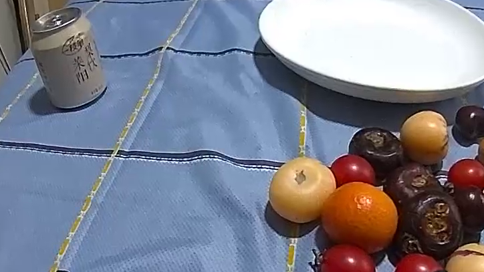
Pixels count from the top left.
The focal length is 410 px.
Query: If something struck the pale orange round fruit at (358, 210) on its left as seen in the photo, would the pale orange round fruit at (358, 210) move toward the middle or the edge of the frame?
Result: the edge
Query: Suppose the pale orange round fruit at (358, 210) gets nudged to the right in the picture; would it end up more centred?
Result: no
